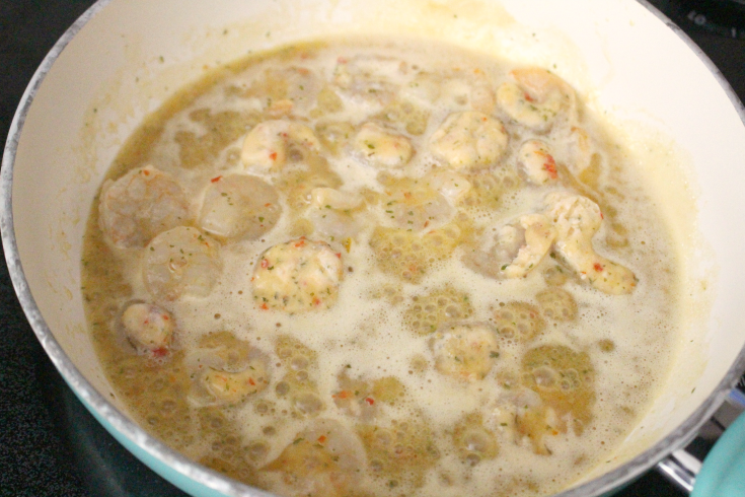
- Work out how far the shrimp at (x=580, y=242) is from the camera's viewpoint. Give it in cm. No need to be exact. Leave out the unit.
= 45
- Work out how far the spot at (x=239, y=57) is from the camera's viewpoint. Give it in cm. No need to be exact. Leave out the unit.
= 51
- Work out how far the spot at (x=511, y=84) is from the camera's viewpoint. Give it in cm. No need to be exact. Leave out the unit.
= 50
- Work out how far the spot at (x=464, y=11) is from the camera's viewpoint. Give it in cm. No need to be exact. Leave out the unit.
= 51
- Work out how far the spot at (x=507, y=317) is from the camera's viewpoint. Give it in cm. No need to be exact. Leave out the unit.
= 43
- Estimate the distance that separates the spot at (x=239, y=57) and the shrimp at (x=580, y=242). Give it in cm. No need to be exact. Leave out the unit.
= 19
